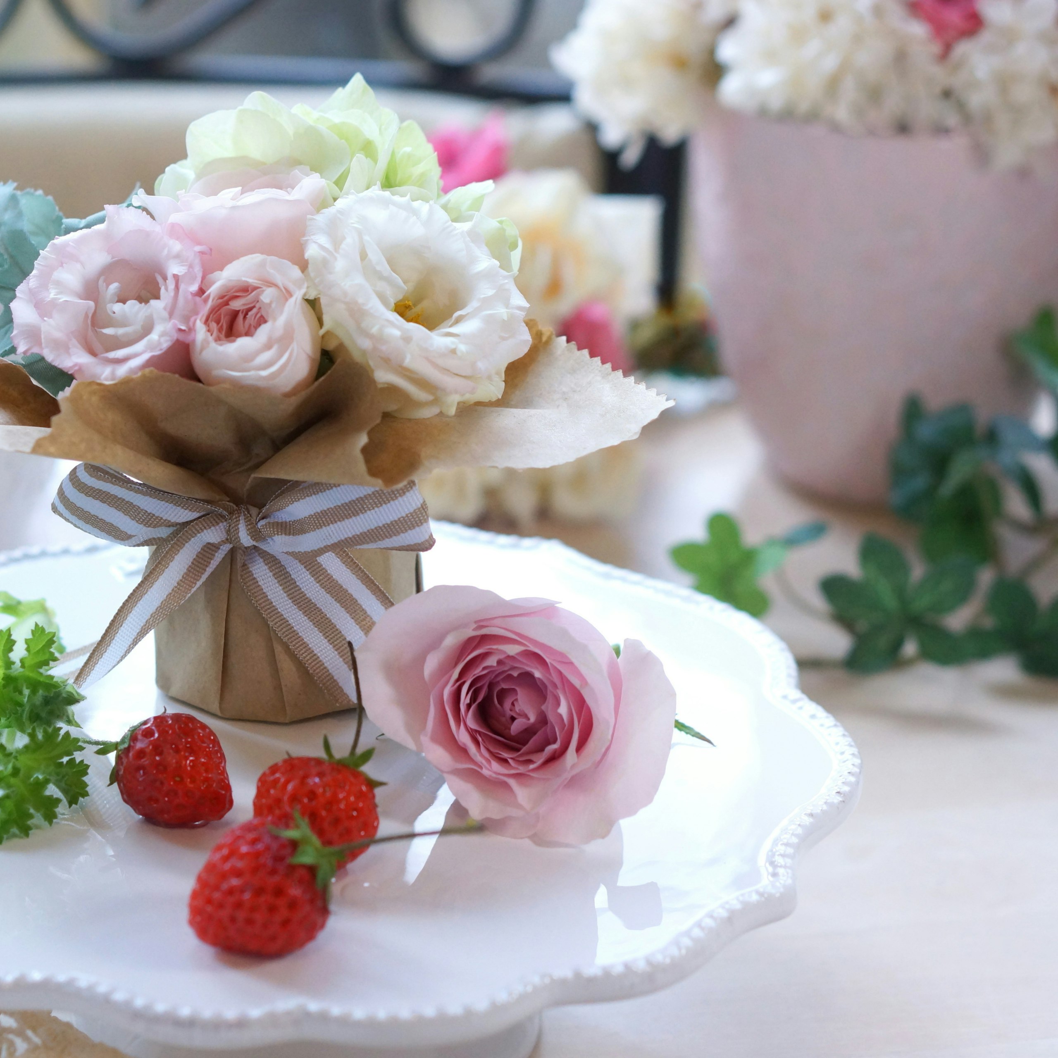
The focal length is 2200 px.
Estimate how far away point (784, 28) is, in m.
0.682
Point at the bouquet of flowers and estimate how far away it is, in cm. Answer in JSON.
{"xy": [262, 382], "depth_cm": 47.1}
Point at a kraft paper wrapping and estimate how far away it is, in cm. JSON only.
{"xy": [263, 460], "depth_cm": 50.1}
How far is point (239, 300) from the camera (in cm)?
47.5
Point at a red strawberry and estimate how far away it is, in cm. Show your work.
Pixel: (257, 895)
Edges: (200, 870), (324, 923)
Span in pixels = √((324 - 200)² + (923 - 870)²) = 135 px
Real span ≈ 2.7 cm
Depth = focal length · real span / span in pixels = 2200 · 2.7 / 135 = 44.0 cm
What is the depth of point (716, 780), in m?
0.503
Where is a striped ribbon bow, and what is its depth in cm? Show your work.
Pixel: (266, 552)
Edges: (54, 508), (428, 549)
Span in pixels = √((428 - 54)² + (549 - 508)²) = 376 px
Real span ≈ 8.8 cm
Depth = focal length · real span / span in pixels = 2200 · 8.8 / 376 = 51.5 cm
